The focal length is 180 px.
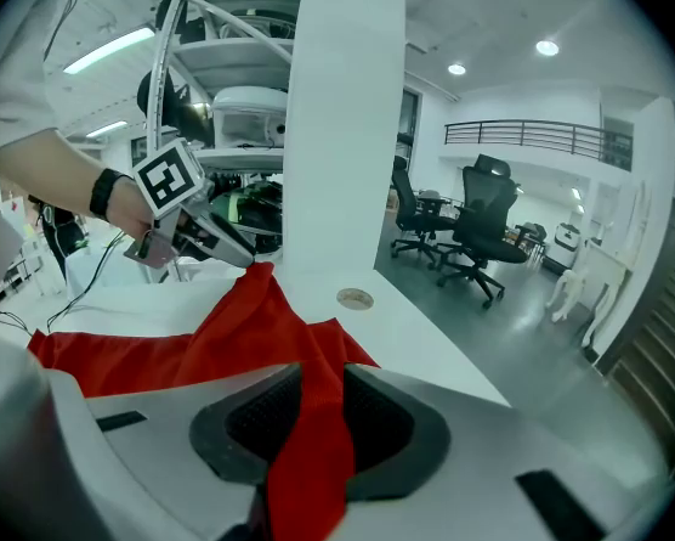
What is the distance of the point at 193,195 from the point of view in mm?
170

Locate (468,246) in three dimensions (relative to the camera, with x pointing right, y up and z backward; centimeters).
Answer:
(102.0, 19.1, -127.6)

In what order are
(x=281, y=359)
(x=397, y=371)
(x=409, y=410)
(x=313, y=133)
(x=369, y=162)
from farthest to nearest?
(x=369, y=162), (x=313, y=133), (x=397, y=371), (x=281, y=359), (x=409, y=410)

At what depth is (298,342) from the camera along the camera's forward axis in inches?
6.56

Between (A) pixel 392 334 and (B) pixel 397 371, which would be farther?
(A) pixel 392 334

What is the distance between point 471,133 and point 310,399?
681.0cm

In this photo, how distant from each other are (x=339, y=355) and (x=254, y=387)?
0.11 meters

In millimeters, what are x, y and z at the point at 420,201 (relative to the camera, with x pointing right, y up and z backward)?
(860, 710, -1755)

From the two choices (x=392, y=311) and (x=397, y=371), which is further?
(x=392, y=311)

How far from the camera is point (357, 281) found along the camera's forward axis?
13.29 inches

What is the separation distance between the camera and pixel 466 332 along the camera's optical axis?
0.99m

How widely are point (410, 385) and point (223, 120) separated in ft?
2.64

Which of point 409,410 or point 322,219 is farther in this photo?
point 322,219

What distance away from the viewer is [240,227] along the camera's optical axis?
659 millimetres

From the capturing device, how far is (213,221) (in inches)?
8.20

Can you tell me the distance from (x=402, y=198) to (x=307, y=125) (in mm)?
1676

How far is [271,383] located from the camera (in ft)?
0.25

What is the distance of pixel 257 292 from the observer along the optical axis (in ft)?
0.75

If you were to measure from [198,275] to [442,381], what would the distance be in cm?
81.9

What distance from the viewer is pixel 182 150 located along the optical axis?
13.9 cm

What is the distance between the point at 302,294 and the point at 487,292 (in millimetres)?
1558

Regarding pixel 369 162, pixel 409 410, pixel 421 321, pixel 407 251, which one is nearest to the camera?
pixel 409 410

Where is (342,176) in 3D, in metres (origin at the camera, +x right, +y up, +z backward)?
(0.014, 0.214, -0.395)
